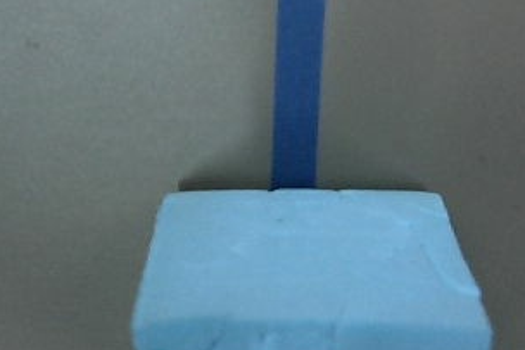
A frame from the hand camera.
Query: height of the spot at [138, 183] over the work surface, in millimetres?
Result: 0
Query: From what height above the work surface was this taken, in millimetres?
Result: 166
